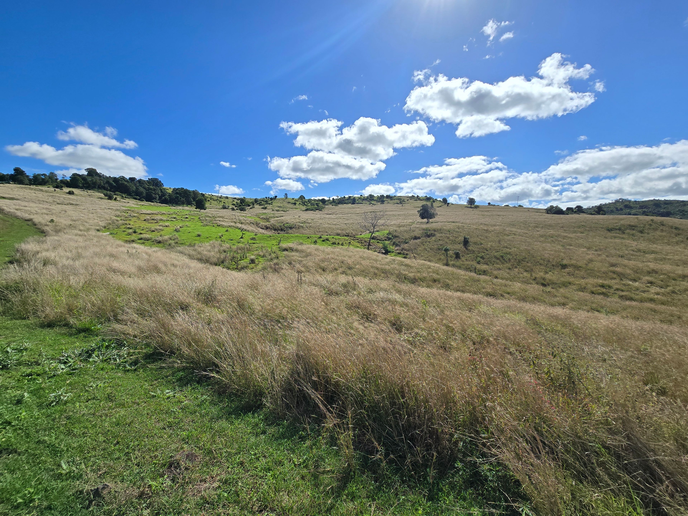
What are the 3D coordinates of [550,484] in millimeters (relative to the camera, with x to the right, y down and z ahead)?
(1950, 2138, 2295)

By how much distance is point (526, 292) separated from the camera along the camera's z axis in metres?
22.9

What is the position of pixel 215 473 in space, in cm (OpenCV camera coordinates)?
(-137, 229, 258)

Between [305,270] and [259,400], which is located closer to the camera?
[259,400]

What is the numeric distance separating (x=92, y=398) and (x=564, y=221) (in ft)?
248

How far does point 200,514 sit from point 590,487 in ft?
12.2

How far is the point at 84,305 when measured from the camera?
646 cm

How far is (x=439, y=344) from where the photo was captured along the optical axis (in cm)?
520

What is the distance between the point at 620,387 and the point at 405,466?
3.40 metres

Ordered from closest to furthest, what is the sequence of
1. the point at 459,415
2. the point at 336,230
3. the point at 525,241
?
the point at 459,415
the point at 525,241
the point at 336,230

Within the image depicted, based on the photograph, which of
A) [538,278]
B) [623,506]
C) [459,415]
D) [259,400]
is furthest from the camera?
[538,278]

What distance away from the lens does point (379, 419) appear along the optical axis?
11.0 ft

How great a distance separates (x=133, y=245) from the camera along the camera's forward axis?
2169cm

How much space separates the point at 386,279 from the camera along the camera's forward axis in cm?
2348

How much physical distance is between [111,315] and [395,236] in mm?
46677

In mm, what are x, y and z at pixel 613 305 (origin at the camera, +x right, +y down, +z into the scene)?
(22393, 3919, 20156)

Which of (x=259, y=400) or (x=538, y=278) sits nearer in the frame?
(x=259, y=400)

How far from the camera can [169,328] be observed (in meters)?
5.30

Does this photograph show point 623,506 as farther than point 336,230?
No

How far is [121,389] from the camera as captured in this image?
149 inches

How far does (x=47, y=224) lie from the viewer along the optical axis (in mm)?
24781

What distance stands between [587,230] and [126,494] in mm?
67358

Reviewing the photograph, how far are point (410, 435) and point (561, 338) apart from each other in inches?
242
